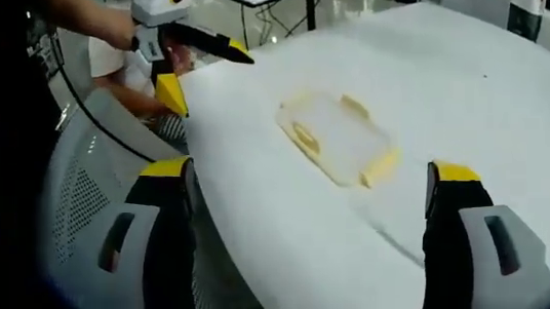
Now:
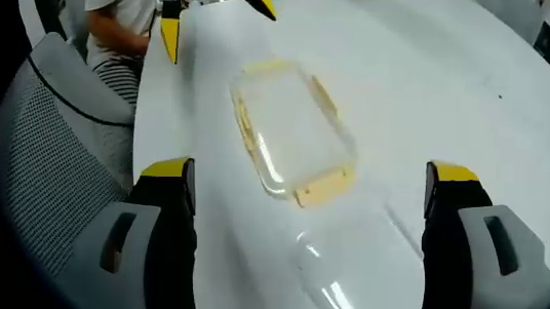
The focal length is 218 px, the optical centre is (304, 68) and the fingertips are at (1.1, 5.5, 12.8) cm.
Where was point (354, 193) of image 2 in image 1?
[402, 171]
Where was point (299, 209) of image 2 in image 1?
[367, 190]
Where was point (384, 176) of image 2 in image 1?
[418, 153]
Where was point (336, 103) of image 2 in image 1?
[367, 109]
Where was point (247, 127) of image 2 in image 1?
[310, 141]
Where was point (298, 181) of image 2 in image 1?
[359, 172]
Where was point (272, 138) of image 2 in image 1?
[329, 145]
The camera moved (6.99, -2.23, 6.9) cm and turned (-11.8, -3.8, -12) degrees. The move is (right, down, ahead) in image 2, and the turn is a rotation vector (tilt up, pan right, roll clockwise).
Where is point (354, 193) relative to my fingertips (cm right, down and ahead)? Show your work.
In image 1: (402, 171)
Lens distortion: too large to triangulate
Depth ~ 19.0 cm
Right of the camera ~ 5.0 cm
Down from the camera ~ 12.6 cm
From the fingertips = (right, down, depth) - fingertips = (5.0, 12.6, 19.0) - (1.1, 5.5, 12.8) = (3.9, 7.1, 6.2) cm
Between the fingers? no
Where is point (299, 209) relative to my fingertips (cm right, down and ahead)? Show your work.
In image 1: (367, 190)
Lens distortion: large, but it has little effect on this depth
Without the rotation = (367, 190) rotated by (11.8, 3.8, 12) degrees = (356, 149)
Shift in y = 149 - 209 = -60 px
Pixels from centre = 149 - 68 = 81 px
Depth = (focal length * move down - pixels from centre * move ahead) / shift = (218 * (-2.23) - 81 * 6.9) / (-60) = (-486.14 - 558.9) / (-60) = -1045.04 / (-60) = 17.4 cm
Right of the camera ~ -0.5 cm
Down from the camera ~ 13.3 cm
From the fingertips = (right, down, depth) - fingertips = (-0.5, 13.3, 17.4) - (1.1, 5.5, 12.8) = (-1.6, 7.8, 4.6) cm
Between the fingers? no
